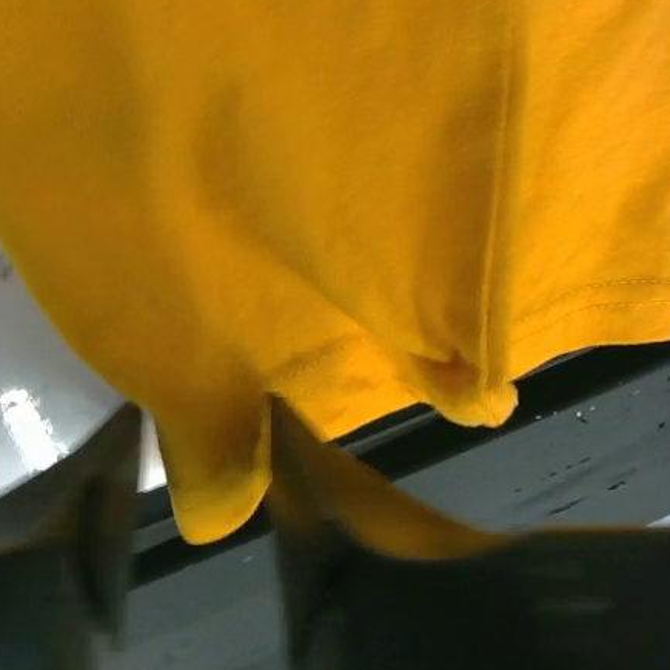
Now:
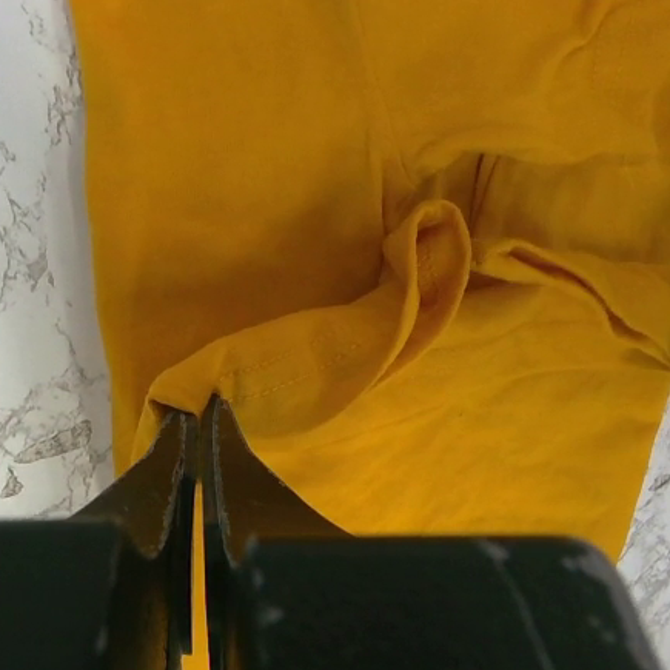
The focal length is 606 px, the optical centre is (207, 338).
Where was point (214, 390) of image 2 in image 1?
moved
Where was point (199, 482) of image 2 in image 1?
on the gripper
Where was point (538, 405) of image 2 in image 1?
out of view
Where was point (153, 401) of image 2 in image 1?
moved
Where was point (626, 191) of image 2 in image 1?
out of view
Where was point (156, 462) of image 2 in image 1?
on the gripper
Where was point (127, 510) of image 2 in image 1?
on the gripper
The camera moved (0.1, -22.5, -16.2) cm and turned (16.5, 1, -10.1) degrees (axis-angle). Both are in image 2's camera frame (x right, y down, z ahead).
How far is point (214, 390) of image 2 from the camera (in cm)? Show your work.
In image 1: it moved, so can't triangulate
Depth ~ 14.5 cm
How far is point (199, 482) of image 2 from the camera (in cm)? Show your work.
In image 1: it moves with the camera, so can't triangulate
Depth ~ 9.6 cm
